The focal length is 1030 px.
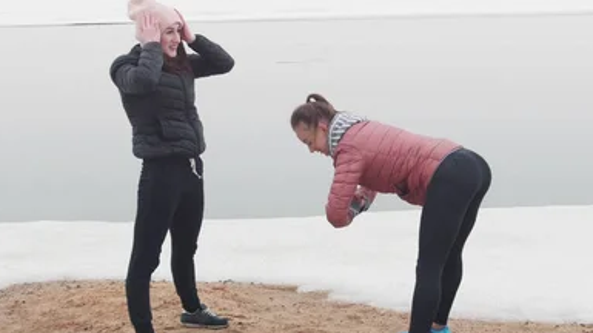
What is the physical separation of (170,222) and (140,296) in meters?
0.35

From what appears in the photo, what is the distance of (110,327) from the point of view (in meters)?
5.14

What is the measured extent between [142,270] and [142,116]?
2.19 ft

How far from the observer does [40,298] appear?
19.1 ft

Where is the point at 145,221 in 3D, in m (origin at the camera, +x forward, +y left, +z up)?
(4.46, 0.65, -0.23)

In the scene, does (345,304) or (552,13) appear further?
(552,13)

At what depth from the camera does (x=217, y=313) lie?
535cm

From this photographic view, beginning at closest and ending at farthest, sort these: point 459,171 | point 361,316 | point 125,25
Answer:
point 459,171
point 361,316
point 125,25

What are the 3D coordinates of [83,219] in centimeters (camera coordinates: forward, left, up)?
(835, 171, -43)

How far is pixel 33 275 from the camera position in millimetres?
6558

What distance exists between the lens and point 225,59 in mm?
4795

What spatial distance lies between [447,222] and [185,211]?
1.25 metres

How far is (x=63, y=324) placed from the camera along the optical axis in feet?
17.3

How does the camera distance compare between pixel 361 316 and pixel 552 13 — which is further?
pixel 552 13

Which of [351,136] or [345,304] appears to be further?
[345,304]

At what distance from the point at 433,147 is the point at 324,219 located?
146 inches

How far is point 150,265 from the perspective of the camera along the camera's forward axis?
4.51 meters

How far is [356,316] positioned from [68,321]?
4.87 ft

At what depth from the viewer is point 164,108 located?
175 inches

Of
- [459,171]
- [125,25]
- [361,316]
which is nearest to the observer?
[459,171]

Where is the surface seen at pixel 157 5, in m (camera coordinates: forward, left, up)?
(4.49, 0.61, 0.70)

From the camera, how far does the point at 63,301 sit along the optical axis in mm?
5646

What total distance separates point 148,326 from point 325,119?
1278mm
